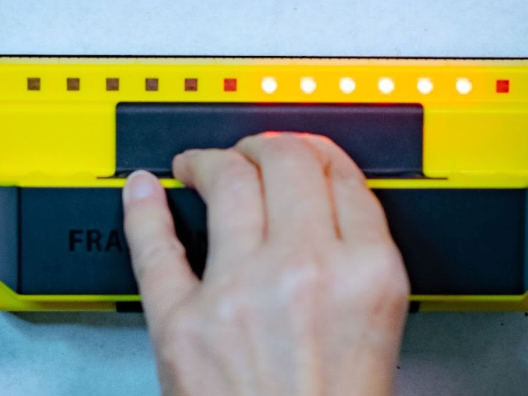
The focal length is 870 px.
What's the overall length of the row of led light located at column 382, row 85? 2.6 inches.
